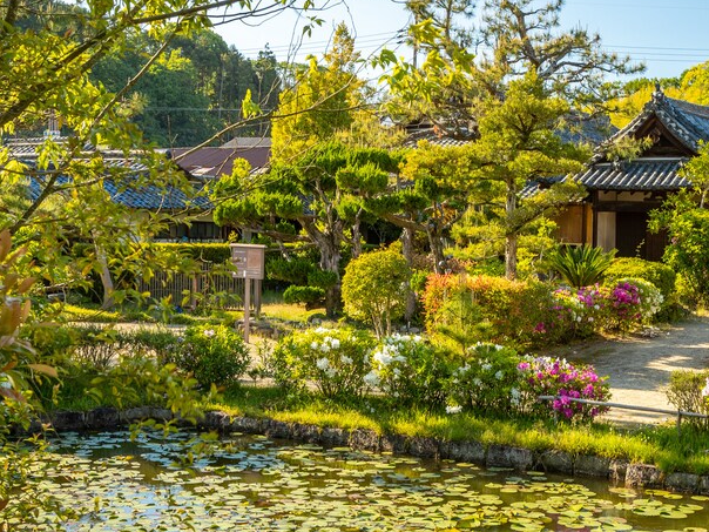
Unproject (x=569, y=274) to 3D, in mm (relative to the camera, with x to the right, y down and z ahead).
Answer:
(4381, 171, 18091)

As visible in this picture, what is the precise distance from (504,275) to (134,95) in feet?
45.7

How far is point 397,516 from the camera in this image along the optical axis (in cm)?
736

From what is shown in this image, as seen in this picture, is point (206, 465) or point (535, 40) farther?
point (535, 40)

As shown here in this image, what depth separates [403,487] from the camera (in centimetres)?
826

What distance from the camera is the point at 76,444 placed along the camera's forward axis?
1025cm

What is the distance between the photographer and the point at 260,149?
41.4m

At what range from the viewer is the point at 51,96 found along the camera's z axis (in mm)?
3706

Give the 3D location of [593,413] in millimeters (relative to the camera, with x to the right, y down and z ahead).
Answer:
(2590, 1607, 9657)

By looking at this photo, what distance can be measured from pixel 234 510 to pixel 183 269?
14.4 feet

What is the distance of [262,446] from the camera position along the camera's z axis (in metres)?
10.0

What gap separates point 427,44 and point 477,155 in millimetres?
11847

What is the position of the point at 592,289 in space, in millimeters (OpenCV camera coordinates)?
(4305, 430, 16080)

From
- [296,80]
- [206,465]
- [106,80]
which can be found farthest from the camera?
[106,80]

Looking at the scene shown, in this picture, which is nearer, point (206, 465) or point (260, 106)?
point (260, 106)

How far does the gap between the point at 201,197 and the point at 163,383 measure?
1172 mm

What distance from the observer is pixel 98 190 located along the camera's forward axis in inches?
144

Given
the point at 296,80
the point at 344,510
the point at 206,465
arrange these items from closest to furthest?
the point at 296,80
the point at 344,510
the point at 206,465

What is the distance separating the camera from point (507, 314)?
14513 millimetres

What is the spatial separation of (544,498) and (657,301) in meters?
9.48

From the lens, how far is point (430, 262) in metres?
20.9

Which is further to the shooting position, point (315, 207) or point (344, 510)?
point (315, 207)

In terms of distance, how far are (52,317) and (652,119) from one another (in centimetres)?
2127
